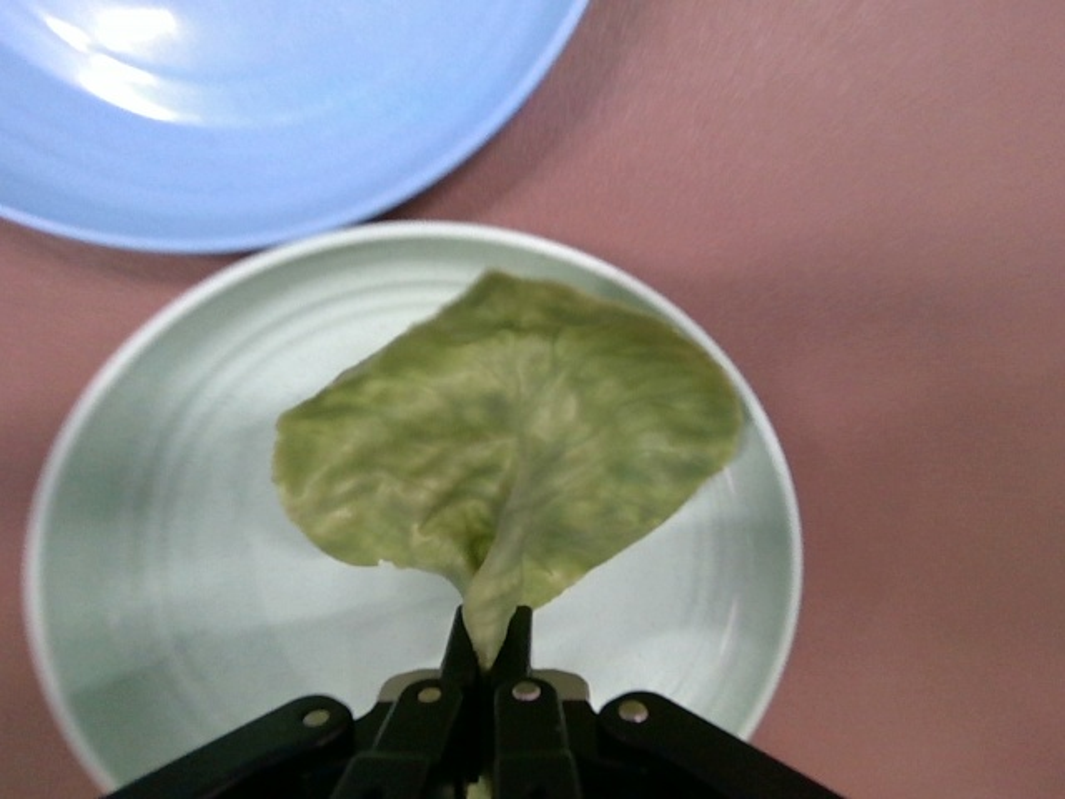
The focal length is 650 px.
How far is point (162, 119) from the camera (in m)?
0.159
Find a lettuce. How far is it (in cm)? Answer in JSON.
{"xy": [538, 423], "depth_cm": 17.0}
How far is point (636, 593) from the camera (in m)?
0.202
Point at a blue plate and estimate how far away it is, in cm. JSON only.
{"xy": [172, 125], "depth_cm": 15.9}
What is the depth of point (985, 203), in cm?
18.5
